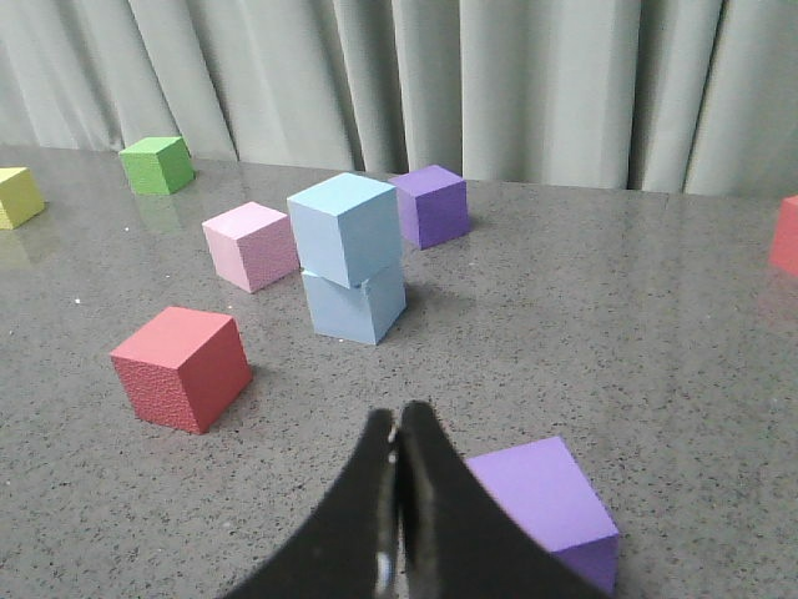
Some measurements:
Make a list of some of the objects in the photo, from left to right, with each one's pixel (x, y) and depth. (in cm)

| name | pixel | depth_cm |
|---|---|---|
| green cube | [152, 165] | 81.8 |
| red cube | [183, 367] | 41.0 |
| pink cube | [251, 245] | 57.4 |
| light blue cube | [346, 226] | 43.9 |
| light blue cube | [363, 313] | 48.6 |
| purple cube | [432, 200] | 60.6 |
| purple cube | [540, 484] | 29.2 |
| red cube | [784, 245] | 51.7 |

